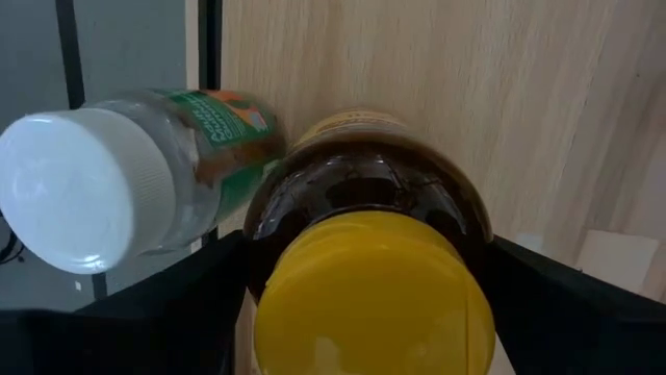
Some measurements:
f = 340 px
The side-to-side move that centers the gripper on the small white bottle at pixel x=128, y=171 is 68 mm left.
